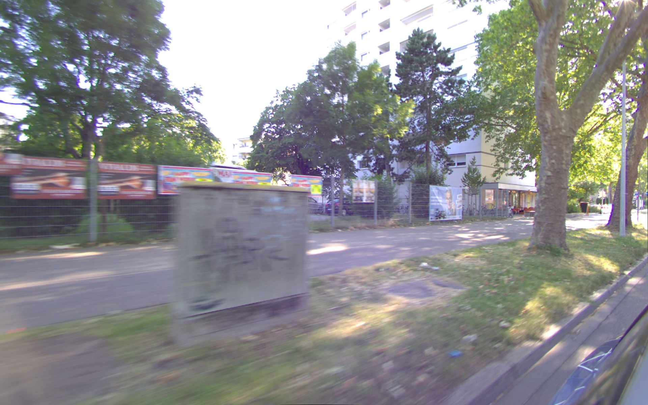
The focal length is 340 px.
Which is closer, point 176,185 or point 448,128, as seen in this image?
point 176,185

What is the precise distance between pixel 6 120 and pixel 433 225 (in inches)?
846

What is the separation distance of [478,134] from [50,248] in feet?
117

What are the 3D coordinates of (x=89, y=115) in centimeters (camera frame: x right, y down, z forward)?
(-703, -244, 1024)

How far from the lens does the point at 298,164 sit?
36.7 meters

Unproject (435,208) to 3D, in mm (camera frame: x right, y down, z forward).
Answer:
(5875, 488, 16952)

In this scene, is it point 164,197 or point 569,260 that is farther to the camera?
point 164,197

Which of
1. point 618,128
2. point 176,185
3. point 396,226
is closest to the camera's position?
point 176,185

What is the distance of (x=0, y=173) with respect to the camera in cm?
666

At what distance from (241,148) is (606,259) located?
240ft

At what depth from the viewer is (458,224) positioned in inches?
634

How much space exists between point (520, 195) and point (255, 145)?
32.1 metres

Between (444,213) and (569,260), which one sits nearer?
(569,260)

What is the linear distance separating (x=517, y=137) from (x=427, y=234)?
20.5m

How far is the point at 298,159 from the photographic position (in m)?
36.8

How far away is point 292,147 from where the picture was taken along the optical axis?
36.6 meters

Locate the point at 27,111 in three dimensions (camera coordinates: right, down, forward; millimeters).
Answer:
(-14385, -4121, 16508)

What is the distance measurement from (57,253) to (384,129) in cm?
1373

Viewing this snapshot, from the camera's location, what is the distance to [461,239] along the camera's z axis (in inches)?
409

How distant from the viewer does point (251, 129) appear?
3640 cm

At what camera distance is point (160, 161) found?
30.5 feet

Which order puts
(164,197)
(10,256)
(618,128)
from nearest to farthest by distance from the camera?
(10,256) → (164,197) → (618,128)

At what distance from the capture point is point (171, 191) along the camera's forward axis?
875 cm
